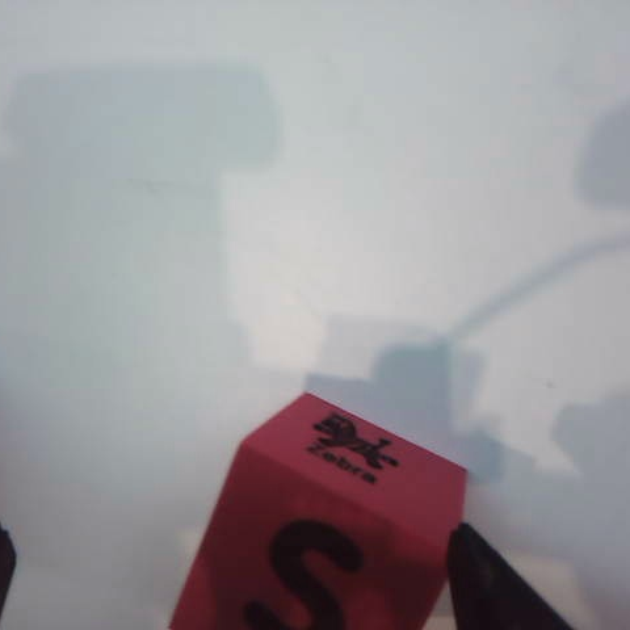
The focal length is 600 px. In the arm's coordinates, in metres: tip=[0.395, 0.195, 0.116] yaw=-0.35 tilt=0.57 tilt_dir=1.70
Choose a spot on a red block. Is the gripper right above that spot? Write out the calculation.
Red block: pixel (336, 515)
Spot straight below the gripper: (289, 481)
Error right in the image ≈ 0.011 m
Error up in the image ≈ -0.006 m
Image right, in the arm's axes = (cos(yaw), sin(yaw)) = (cos(-0.35), sin(-0.35)) = (0.939, -0.343)
Image up, in the arm's axes = (-sin(yaw), cos(yaw)) = (0.343, 0.939)
Move = error right × image right + error up × image up = 0.011 × (0.939, -0.343) + (-0.006) × (0.343, 0.939) = (0.008, -0.009) m
Goal = tip + move = (0.395, 0.195) + (0.008, -0.009) = (0.403, 0.186) m
Distance to move = √(0.008² + (-0.009)²) = 0.012 m
Lined up (within 0.02 m)? 0.012 < 0.02, so yes
